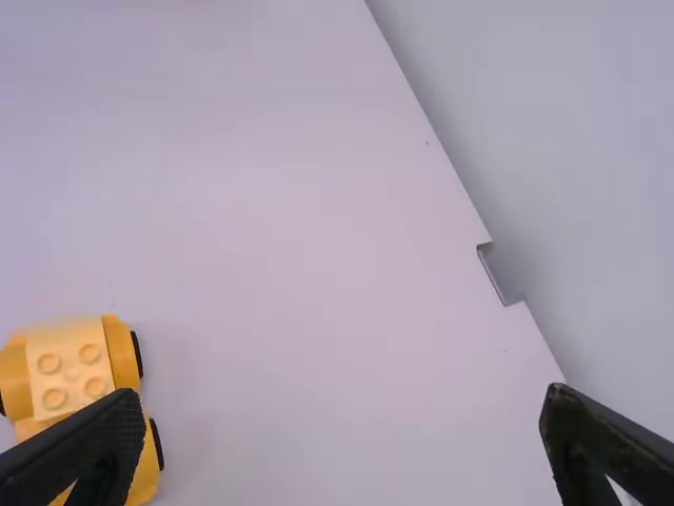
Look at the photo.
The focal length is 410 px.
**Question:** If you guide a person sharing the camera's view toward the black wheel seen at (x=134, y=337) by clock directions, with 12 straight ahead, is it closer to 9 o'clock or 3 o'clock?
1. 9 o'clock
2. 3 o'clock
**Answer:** 1.

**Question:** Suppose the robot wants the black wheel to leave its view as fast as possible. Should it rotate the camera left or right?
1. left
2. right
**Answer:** 2.

